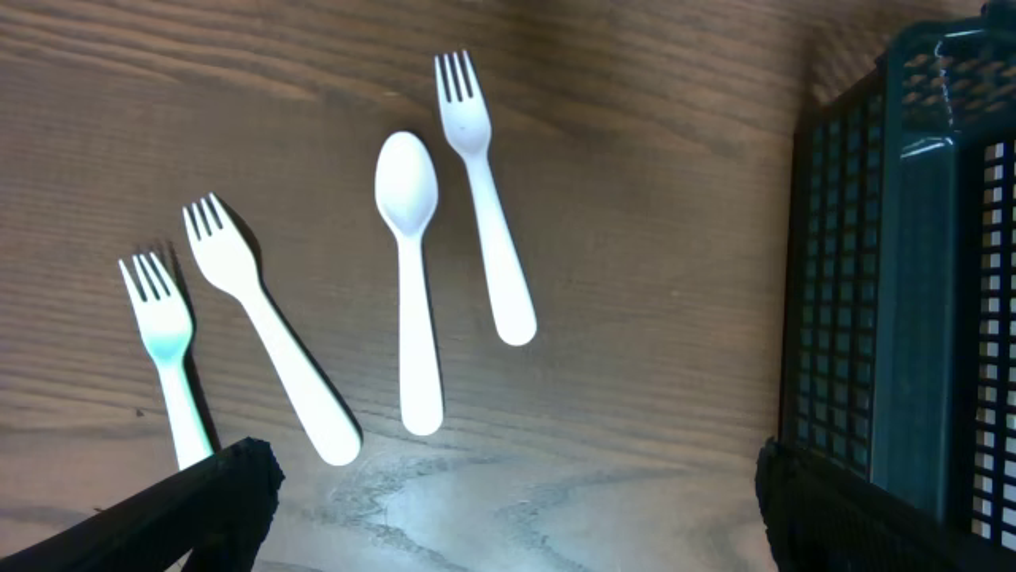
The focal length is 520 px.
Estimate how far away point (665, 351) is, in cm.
29.2
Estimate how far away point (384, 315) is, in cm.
28.0
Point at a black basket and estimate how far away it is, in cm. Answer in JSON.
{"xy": [865, 371], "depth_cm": 22.5}
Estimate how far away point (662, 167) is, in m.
0.29
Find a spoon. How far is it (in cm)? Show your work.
Location: (404, 177)
Opposite edges: (405, 132), (412, 432)
Size in pixels = √((412 − 405)² + (432 − 132)²) = 300 px
Real size ≈ 16.1 cm
Distance from the camera = focal length × real size / size in pixels = 520 × 16.1 / 300 = 27.9 cm
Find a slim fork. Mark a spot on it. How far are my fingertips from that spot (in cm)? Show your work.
Where the fingertips would meet: at (507, 469), depth ≈ 9.5 cm
Slim fork: at (461, 97), depth ≈ 28.2 cm
Forward = object depth − fingertip depth = 28.2 − 9.5 = 18.7 cm
Right of the fingertips ≈ -2.7 cm
Down from the fingertips ≈ -13.7 cm
Total distance = √(forward² + right² + down²) = √(18.7² + (-2.7)² + (-13.7)²) = 23.3 cm
